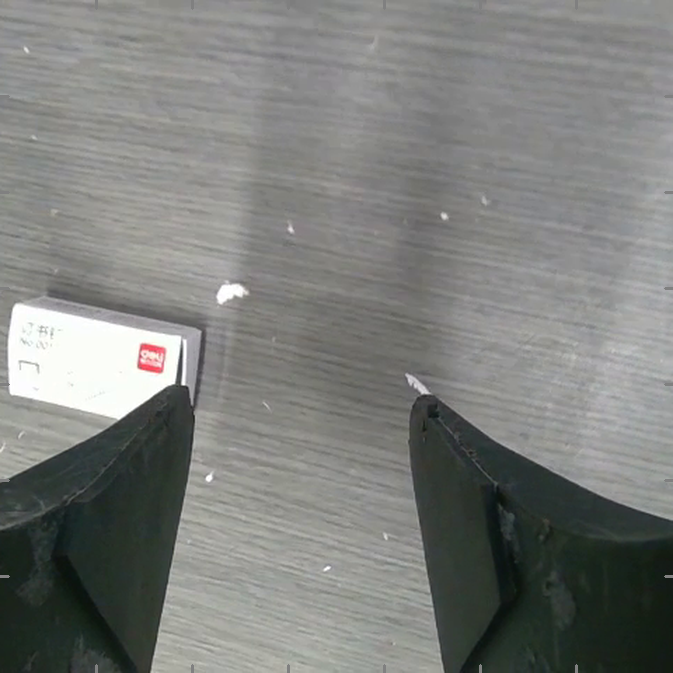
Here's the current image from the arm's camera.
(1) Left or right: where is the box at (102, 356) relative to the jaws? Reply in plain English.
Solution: I'd say left.
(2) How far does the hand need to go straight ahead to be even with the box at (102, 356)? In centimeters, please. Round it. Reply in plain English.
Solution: Still 3 cm.
